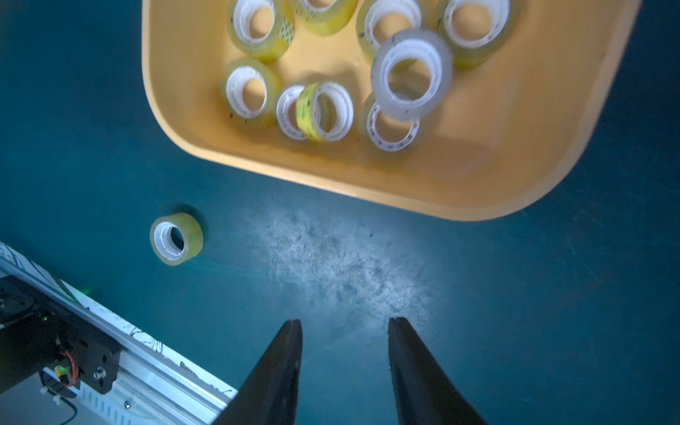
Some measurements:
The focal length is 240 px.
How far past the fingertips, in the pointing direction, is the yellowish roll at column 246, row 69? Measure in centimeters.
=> Approximately 14.8 cm.
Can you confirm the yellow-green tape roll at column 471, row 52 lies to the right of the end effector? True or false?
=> True.
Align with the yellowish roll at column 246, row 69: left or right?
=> Left.
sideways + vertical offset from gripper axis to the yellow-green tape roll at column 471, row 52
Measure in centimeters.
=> Right 8.0 cm, up 10.2 cm.
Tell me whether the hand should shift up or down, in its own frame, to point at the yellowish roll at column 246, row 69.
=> Up.
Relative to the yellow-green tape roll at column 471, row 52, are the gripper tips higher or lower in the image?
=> Lower.
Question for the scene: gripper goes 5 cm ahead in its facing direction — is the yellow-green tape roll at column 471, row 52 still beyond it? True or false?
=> True.
